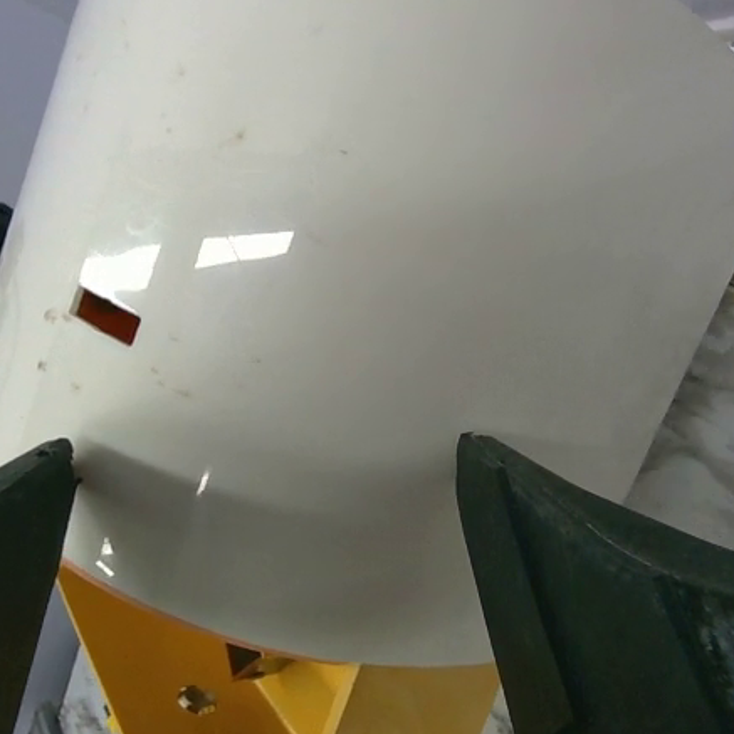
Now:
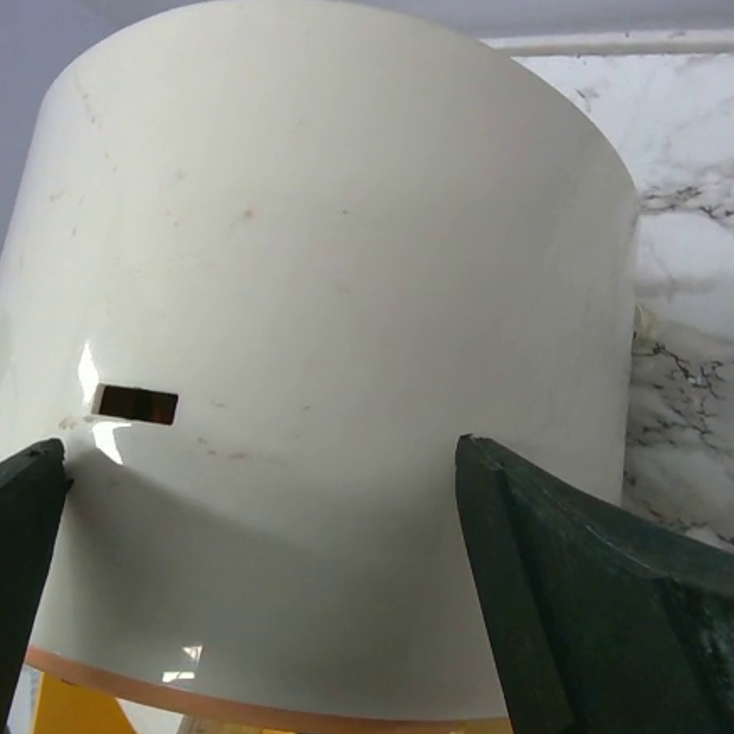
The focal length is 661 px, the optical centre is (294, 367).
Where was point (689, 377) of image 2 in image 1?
out of view
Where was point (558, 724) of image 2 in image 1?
on the gripper
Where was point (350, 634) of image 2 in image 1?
out of view
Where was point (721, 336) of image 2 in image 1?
out of view
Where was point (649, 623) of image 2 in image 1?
on the gripper
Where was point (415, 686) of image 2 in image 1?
out of view
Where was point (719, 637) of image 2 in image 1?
on the gripper
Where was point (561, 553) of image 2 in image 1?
on the gripper
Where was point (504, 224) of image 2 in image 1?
out of view
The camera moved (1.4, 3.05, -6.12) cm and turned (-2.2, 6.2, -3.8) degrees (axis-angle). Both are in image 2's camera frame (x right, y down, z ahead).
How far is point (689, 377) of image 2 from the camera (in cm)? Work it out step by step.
Match in image 1: out of view, so can't triangulate
Depth ≈ 28.7 cm
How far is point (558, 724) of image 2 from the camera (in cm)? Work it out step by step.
Match in image 1: it moves with the camera, so can't triangulate
Depth ≈ 9.6 cm
